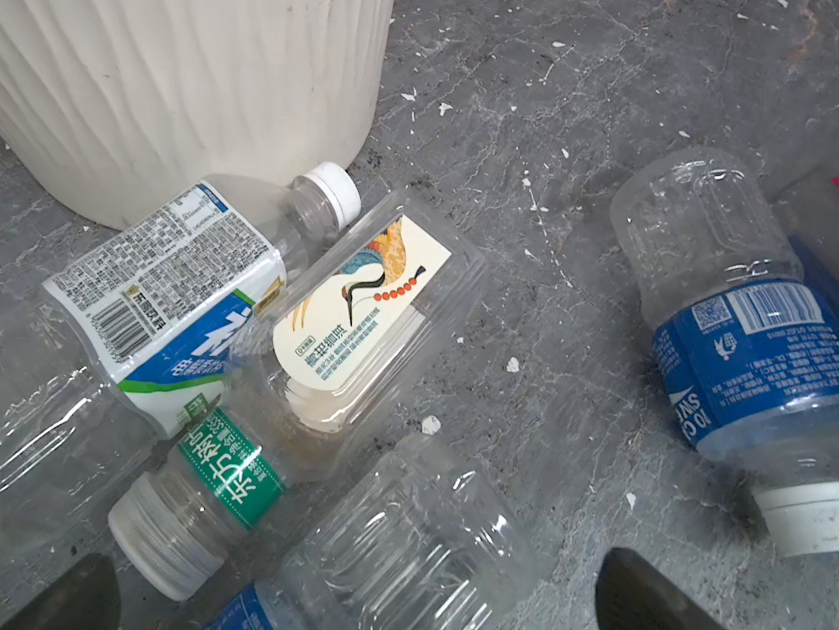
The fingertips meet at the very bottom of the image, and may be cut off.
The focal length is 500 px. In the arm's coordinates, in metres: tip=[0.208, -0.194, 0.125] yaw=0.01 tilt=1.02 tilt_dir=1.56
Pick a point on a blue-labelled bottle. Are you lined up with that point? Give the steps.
Blue-labelled bottle: at (342, 614)
Where the gripper would land if lowered straight down: (349, 606)
Gap right in the picture: about -0.002 m
Gap up in the picture: about -0.002 m
Picture right, in the arm's axes = (cos(yaw), sin(yaw)) = (cos(0.01), sin(0.01)) = (1.000, 0.010)
Picture up, in the arm's axes = (-sin(yaw), cos(yaw)) = (-0.010, 1.000)
Move = gap right * picture right + gap up * picture up = -0.002 * (1.000, 0.010) + (-0.002) * (-0.010, 1.000) = (-0.002, -0.002) m
New position = tip + move = (0.208, -0.194) + (-0.002, -0.002) = (0.206, -0.196) m
Length of the move = sqrt((-0.002)^2 + (-0.002)^2) = 0.003 m
Lined up (within 0.02 m)? 0.003 < 0.02, so yes
